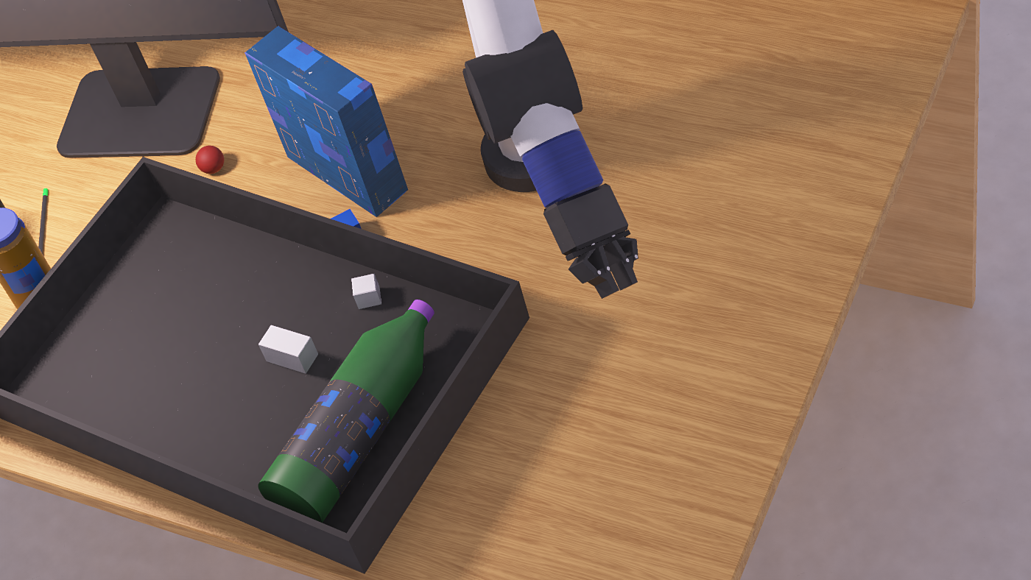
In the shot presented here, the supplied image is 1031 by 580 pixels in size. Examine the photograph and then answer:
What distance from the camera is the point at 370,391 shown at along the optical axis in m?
2.232

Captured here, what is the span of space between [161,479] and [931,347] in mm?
1370

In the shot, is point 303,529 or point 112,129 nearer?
point 303,529

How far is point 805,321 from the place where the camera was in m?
2.283

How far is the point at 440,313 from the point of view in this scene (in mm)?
2390

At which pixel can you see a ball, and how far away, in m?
(209, 159), 2.594 m

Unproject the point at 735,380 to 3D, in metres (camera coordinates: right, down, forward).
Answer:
(0.264, 0.108, 2.248)

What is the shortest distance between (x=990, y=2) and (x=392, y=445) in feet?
5.850

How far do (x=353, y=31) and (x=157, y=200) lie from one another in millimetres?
394

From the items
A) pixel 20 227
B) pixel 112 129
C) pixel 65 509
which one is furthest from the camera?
pixel 65 509

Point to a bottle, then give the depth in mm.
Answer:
(349, 416), 2212 mm

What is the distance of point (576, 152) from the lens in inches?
81.28

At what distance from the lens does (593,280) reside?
2071 millimetres

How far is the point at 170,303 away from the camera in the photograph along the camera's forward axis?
2484mm

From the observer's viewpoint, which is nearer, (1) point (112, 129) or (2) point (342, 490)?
(2) point (342, 490)

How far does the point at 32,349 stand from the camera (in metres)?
2.465

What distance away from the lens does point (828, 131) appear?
8.090ft

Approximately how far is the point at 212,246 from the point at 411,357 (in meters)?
0.412

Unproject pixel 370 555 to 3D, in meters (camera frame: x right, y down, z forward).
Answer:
(-0.168, 0.308, 2.174)
